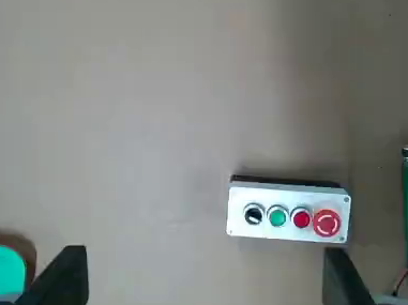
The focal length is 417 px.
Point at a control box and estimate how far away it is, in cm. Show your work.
Position in the image: (289, 221)
Edges: (228, 205), (350, 215)
Size in pixels = √((350 − 228)² + (215 − 205)²) = 122 px
Real size ≈ 17.2 cm
Distance = focal length × real size ÷ size in pixels = 417 × 17.2 ÷ 122 = 58.8 cm
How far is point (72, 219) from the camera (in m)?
0.657
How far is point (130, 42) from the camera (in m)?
0.624
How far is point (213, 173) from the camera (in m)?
0.646
